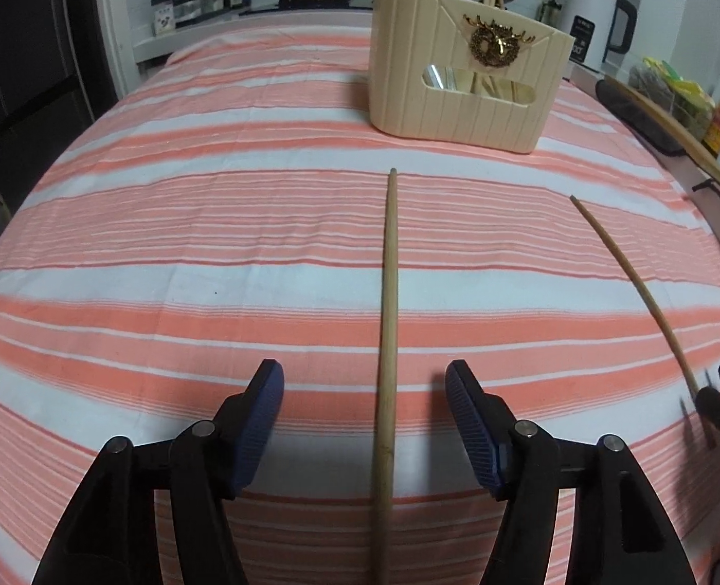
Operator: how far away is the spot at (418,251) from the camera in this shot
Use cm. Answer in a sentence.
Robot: The depth is 16.5 centimetres.
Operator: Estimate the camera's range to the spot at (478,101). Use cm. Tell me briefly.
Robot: Approximately 20.1 centimetres.
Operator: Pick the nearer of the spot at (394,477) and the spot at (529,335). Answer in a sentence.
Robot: It looks like the spot at (394,477) is nearer.
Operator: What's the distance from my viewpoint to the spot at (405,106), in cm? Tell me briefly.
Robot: About 21.0 centimetres.
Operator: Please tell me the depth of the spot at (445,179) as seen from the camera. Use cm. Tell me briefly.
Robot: 20.3 centimetres from the camera.
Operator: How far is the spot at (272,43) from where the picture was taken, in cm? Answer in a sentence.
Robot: Its depth is about 42.8 centimetres.
